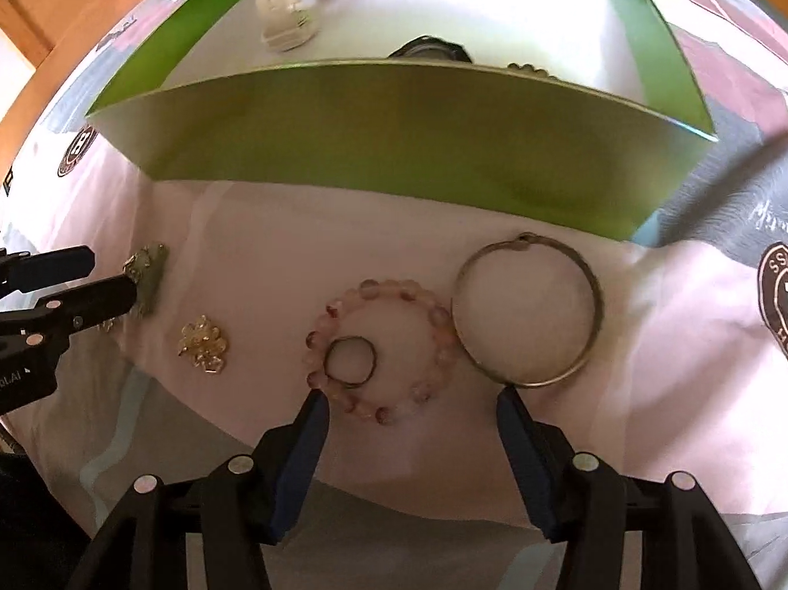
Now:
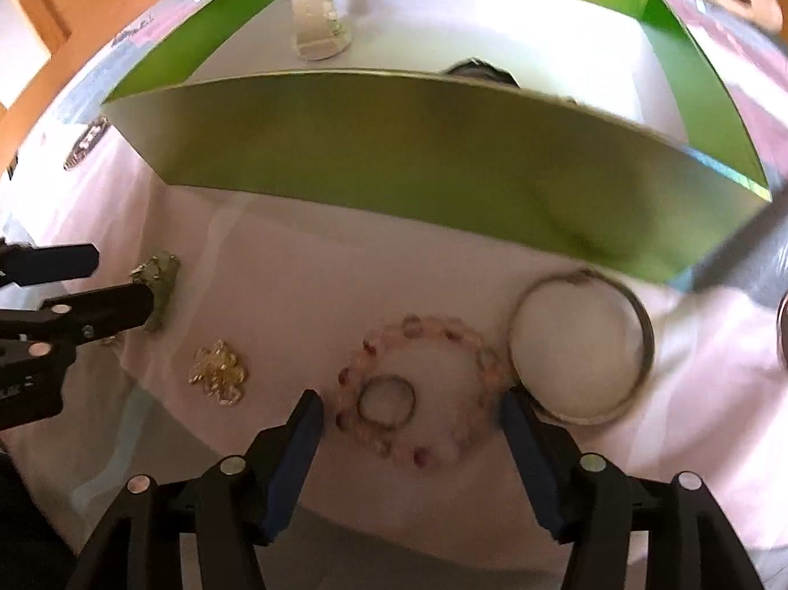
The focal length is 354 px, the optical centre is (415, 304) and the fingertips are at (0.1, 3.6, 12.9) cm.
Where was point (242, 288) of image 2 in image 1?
[221, 268]
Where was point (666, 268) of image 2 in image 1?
[626, 224]
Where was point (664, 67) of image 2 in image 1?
[625, 29]
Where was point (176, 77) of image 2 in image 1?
[154, 82]
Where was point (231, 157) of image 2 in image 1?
[205, 152]
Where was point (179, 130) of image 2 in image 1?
[161, 131]
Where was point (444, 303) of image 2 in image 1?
[400, 267]
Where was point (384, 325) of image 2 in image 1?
[344, 290]
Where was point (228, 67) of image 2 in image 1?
[204, 64]
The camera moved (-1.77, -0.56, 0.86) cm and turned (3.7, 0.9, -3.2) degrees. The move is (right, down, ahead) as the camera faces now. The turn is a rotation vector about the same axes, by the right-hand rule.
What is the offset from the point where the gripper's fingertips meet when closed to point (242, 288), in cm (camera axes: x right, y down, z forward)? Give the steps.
Same point in image 1: (221, 268)
Lens distortion: too large to triangulate
Estimated depth ≈ 13.7 cm
Right of the camera ≈ -7.3 cm
Down from the camera ≈ -0.7 cm
From the fingertips = (right, down, depth) − fingertips = (-7.3, -0.7, 13.7) − (0.1, 3.6, 12.9) = (-7.4, -4.3, 0.8) cm
Would the fingertips close on that exact spot? no
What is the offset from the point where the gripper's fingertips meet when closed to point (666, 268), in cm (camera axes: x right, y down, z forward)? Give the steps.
Same point in image 1: (626, 224)
Lens distortion: too large to triangulate
Estimated depth ≈ 11.4 cm
Right of the camera ≈ 10.0 cm
Down from the camera ≈ -1.5 cm
From the fingertips = (right, down, depth) − fingertips = (10.0, -1.5, 11.4) − (0.1, 3.6, 12.9) = (9.9, -5.1, -1.5) cm
Would the fingertips close on that exact spot? no
